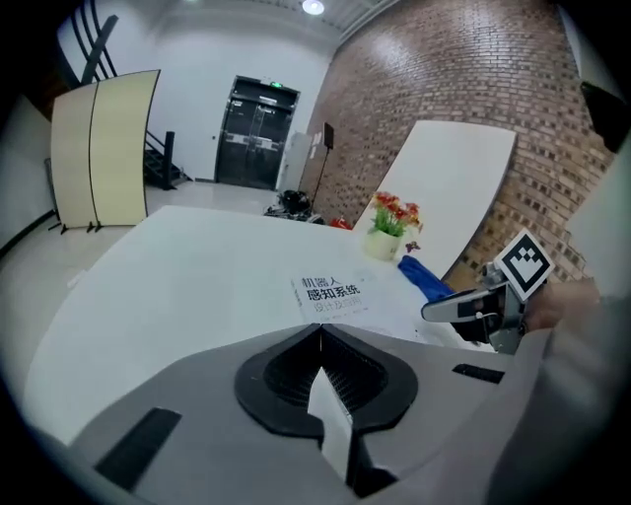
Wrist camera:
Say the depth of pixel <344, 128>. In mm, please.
About 2148 millimetres.
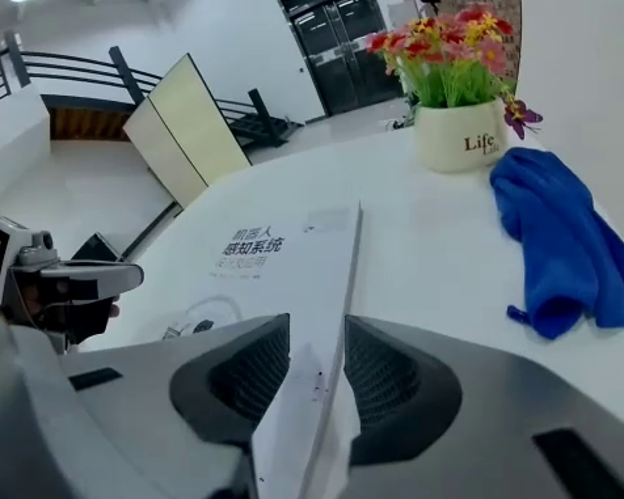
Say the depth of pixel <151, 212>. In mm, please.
About 3548 millimetres.
